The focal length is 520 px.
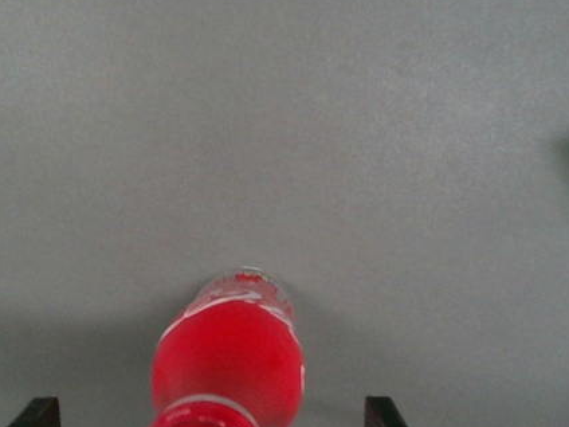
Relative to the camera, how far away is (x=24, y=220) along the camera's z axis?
0.275 m

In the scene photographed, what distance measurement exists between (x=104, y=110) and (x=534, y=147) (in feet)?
0.770

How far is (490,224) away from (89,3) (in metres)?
0.250

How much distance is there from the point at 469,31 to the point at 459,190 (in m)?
0.085

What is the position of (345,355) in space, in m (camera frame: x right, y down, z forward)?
(0.033, 0.078, 0.285)

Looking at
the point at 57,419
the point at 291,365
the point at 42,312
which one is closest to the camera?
the point at 57,419

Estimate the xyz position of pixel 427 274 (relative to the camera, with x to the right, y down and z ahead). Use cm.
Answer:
(7.7, 3.3, 28.8)

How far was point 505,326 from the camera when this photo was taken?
290mm

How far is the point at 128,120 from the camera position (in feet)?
0.914

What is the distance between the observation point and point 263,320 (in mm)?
171

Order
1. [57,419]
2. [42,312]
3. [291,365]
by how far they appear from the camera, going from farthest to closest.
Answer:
[42,312] → [291,365] → [57,419]

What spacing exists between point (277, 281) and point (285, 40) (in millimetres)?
131

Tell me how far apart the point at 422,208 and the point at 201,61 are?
0.144m

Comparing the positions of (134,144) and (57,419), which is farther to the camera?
(134,144)

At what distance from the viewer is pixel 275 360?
0.521ft

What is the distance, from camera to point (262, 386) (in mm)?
145

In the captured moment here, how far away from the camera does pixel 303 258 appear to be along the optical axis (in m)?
0.284

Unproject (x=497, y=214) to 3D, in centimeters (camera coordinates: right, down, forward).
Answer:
(11.4, 0.1, 29.0)

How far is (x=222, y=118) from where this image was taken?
11.08 inches

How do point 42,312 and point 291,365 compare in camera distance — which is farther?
point 42,312

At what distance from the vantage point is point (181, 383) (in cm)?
14.1

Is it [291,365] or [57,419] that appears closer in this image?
[57,419]

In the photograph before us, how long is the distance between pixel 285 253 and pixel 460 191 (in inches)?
3.96
